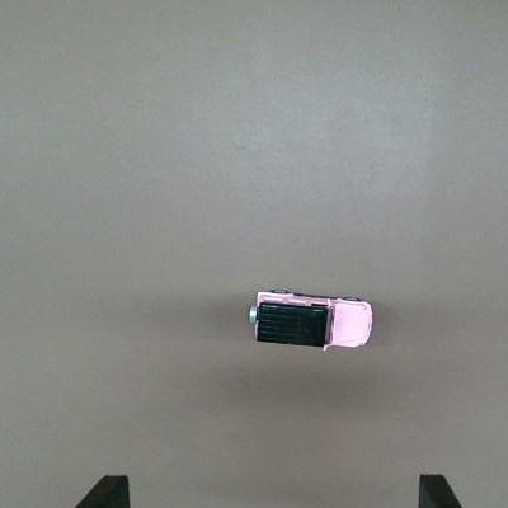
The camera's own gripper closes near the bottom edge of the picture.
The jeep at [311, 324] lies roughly 300 mm from the fingertips.
